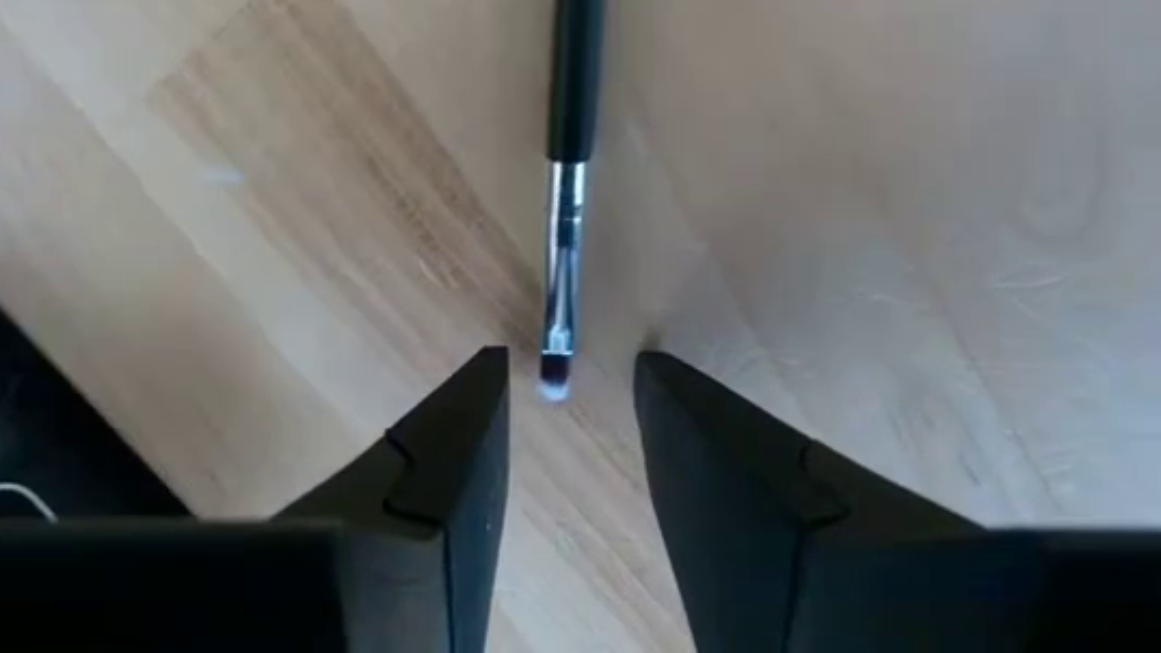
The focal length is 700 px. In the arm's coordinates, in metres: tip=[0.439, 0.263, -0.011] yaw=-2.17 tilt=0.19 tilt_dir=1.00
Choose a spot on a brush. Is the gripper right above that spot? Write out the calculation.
Brush: at (571, 132)
Going straight down, the gripper lands at: (585, 378)
Gap right in the image ≈ -0.003 m
Gap up in the image ≈ 0.039 m
Image right, in the arm's axes = (cos(yaw), sin(yaw)) = (cos(-2.17), sin(-2.17)) = (-0.564, -0.826)
Image up, in the arm's axes = (-sin(yaw), cos(yaw)) = (0.826, -0.564)
Move = gap right × image right + gap up × image up = -0.003 × (-0.564, -0.826) + 0.039 × (0.826, -0.564) = (0.034, -0.020) m
Goal = tip + move = (0.439, 0.263) + (0.034, -0.020) = (0.473, 0.243) m
Distance to move = √(0.034² + (-0.020)²) = 0.039 m
Lined up (within 0.02 m)? 0.039 ≥ 0.02, so no
